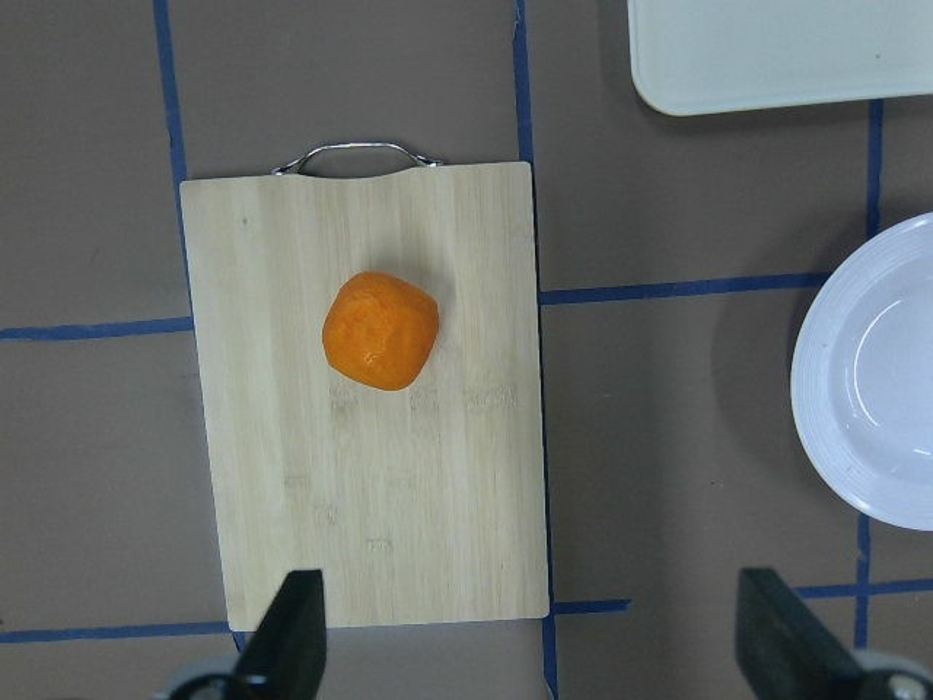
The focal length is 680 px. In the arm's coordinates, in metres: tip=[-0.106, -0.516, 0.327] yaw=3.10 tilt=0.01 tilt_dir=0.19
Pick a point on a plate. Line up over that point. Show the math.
Plate: pixel (863, 353)
Going straight down, the gripper lands at: (496, 381)
Offset right in the picture ~ 0.259 m
Offset up in the picture ~ 0.016 m
Picture right, in the arm's axes = (cos(yaw), sin(yaw)) = (cos(3.10), sin(3.10)) = (-0.999, 0.042)
Picture up, in the arm's axes = (-sin(yaw), cos(yaw)) = (-0.042, -0.999)
Move = offset right * picture right + offset up * picture up = 0.259 * (-0.999, 0.042) + 0.016 * (-0.042, -0.999) = (-0.259, -0.005) m
Target = tip + move = (-0.106, -0.516) + (-0.259, -0.005) = (-0.365, -0.521) m
Length of the move = sqrt((-0.259)**2 + (-0.005)**2) = 0.259 m
Lined up before the move (within 0.02 m)? 0.259 >= 0.02, so no
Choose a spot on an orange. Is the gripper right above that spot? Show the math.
Orange: pixel (384, 321)
Going straight down, the gripper lands at: (496, 381)
Offset right in the picture ~ -0.068 m
Offset up in the picture ~ 0.049 m
Picture right, in the arm's axes = (cos(yaw), sin(yaw)) = (cos(3.10), sin(3.10)) = (-0.999, 0.042)
Picture up, in the arm's axes = (-sin(yaw), cos(yaw)) = (-0.042, -0.999)
Move = offset right * picture right + offset up * picture up = -0.068 * (-0.999, 0.042) + 0.049 * (-0.042, -0.999) = (0.066, -0.052) m
Target = tip + move = (-0.106, -0.516) + (0.066, -0.052) = (-0.040, -0.568) m
Length of the move = sqrt(0.066**2 + (-0.052)**2) = 0.084 m
Lined up (within 0.02 m)? 0.084 >= 0.02, so no
